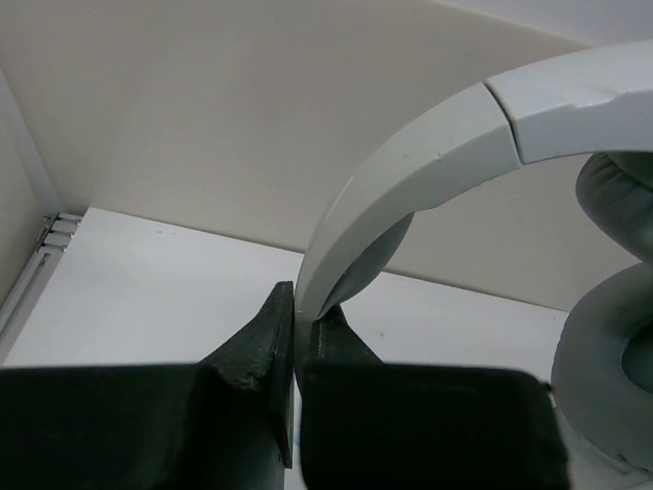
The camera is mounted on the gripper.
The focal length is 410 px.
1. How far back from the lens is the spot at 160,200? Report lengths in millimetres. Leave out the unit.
728
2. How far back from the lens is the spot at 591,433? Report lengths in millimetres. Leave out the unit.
162
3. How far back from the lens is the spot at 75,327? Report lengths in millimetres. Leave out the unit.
615
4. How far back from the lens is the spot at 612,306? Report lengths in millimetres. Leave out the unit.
168
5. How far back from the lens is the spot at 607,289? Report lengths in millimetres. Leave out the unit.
174
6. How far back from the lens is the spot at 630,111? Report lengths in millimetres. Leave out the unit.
72
